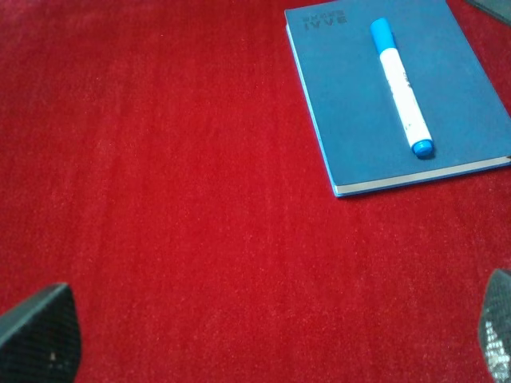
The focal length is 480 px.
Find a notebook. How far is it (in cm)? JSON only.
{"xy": [352, 103], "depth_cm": 41.3}
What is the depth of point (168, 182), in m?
0.404
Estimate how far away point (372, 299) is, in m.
0.345
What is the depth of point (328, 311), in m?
0.343
